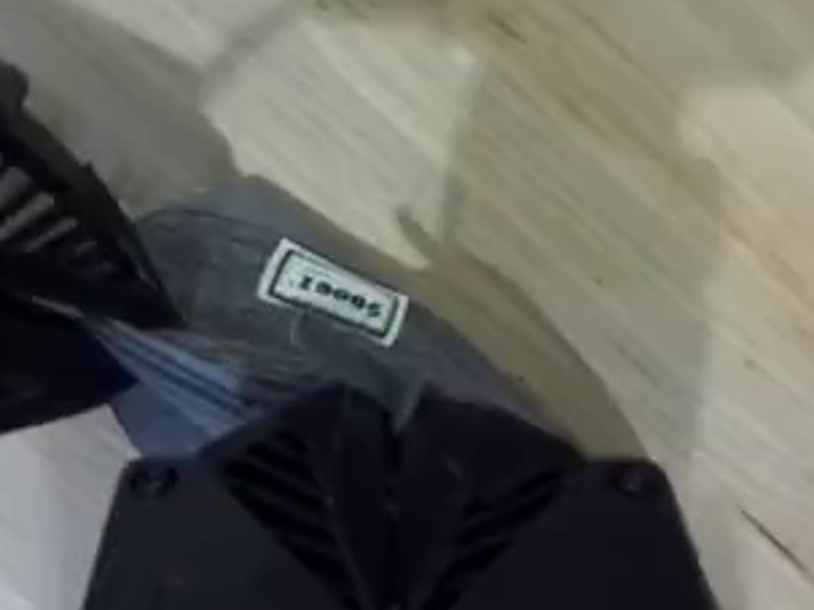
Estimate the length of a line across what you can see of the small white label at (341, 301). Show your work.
Physical size ~ 3.9 cm
Edges: (263, 264), (401, 331)
Size in the image = sqrt((401 - 263)**2 + (331 - 264)**2) = 153 px
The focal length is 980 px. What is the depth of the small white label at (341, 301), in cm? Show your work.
Distance = focal length * physical size / size in the image = 980 * 3.9 / 153 = 25.0 cm
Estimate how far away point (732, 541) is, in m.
0.303
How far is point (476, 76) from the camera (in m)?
0.273
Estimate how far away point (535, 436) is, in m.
0.178
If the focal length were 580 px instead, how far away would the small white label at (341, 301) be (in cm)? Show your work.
Distance = focal length * physical size / size in the image = 580 * 3.9 / 153 = 14.8 cm
